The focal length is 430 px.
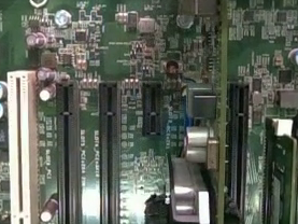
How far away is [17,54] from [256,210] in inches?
5.49

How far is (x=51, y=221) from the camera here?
8.41 inches

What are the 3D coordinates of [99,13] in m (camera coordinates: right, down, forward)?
(-0.023, -0.047, 0.200)

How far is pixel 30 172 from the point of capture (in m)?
0.20

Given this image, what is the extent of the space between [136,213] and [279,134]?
7.9cm

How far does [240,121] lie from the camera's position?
20.1 cm

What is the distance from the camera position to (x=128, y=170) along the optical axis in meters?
0.21

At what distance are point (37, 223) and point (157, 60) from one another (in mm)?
98

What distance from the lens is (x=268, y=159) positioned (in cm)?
20.5

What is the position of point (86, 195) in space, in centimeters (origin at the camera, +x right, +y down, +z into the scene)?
(-3.0, 4.1, 21.3)

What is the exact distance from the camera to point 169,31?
0.20 metres

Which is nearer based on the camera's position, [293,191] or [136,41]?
[293,191]

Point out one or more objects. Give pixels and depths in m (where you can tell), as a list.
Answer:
- gpu (218,141)
- motherboard (102,46): 0.203 m

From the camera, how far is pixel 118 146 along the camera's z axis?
0.21 metres

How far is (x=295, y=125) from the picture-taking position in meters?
0.19

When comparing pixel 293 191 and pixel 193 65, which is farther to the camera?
pixel 193 65

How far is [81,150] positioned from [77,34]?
2.21 inches
